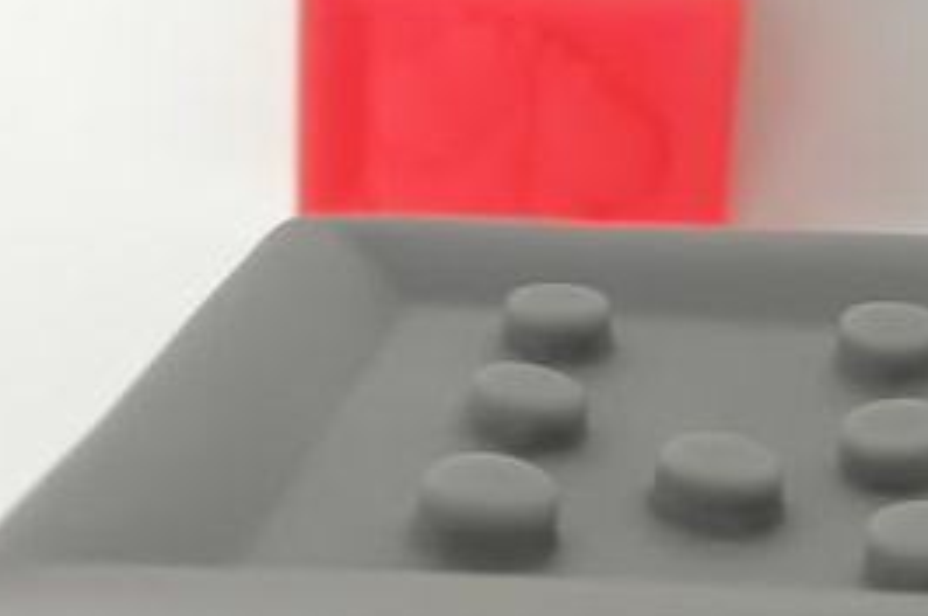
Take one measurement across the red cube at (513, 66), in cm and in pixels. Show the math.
Actual span ~ 5.3 cm
Edges: (302, 58), (732, 75)
Span in the image = sqrt((732 - 302)**2 + (75 - 58)**2) = 430 px
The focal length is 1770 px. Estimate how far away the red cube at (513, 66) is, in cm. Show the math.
Depth = focal length * actual span / span in the image = 1770 * 5.3 / 430 = 21.8 cm
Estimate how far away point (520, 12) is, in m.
0.218
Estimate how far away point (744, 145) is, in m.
0.273
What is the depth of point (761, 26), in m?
0.268
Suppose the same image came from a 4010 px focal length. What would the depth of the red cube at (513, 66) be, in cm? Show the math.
Depth = focal length * actual span / span in the image = 4010 * 5.3 / 430 = 49.4 cm
